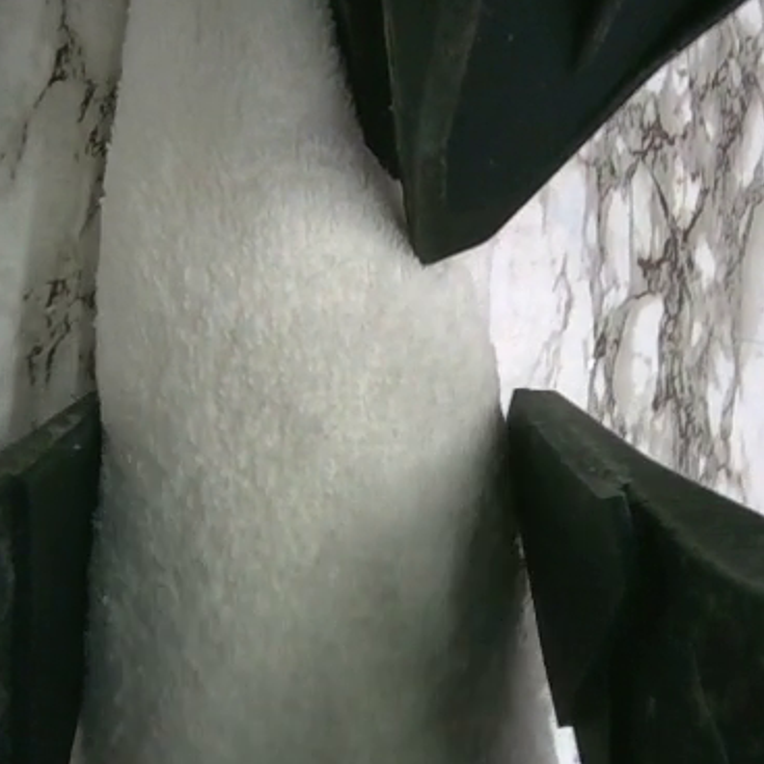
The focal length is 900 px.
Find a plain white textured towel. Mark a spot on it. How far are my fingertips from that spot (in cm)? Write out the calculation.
Where the fingertips would meet: at (318, 406), depth ≈ 14.9 cm
Plain white textured towel: at (318, 661), depth ≈ 11.7 cm
Ahead = object depth - fingertip depth = 11.7 - 14.9 = -3.2 cm
Right of the fingertips ≈ 0.1 cm
Down from the fingertips ≈ 3.0 cm
Straight-line distance = sqrt(ahead^2 + right^2 + down^2) = sqrt((-3.2)^2 + 0.1^2 + 3.0^2) = 4.4 cm
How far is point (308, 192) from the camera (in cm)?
13.2
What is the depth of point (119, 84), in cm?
15.6
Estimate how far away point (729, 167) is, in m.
0.30
